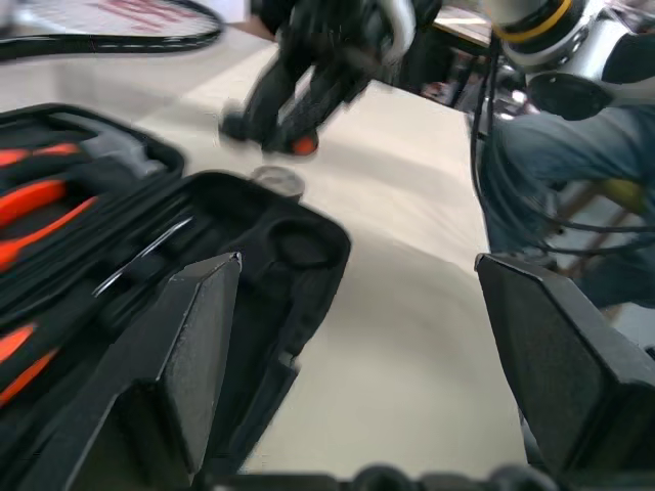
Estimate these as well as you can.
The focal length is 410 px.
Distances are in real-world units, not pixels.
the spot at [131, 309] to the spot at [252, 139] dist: 0.136 metres
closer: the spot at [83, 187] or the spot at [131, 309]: the spot at [131, 309]
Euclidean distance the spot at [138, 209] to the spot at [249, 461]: 0.167 metres
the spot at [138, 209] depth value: 0.259 metres
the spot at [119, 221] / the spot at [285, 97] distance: 0.130 metres
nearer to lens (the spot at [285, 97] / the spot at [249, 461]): the spot at [249, 461]
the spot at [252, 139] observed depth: 0.279 metres
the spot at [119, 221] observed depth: 0.247 metres
